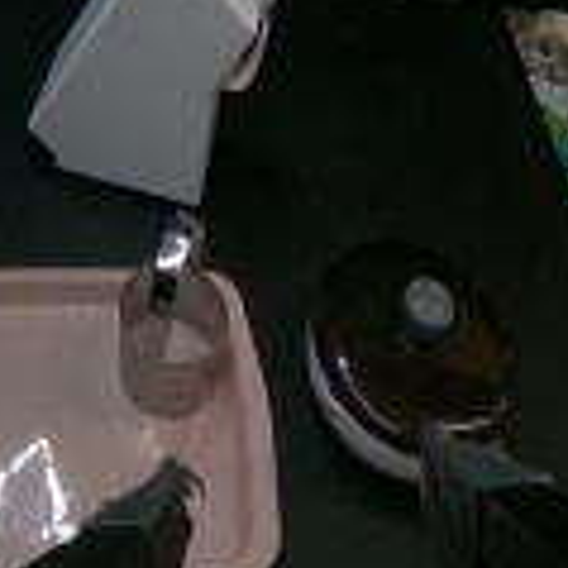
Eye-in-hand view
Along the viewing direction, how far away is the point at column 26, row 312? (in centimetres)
36.4 cm
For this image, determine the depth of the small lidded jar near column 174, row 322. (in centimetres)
34.0 cm
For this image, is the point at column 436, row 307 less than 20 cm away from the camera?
no
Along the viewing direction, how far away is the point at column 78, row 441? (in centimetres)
33.2 cm
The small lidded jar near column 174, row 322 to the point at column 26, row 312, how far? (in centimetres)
7.9 cm
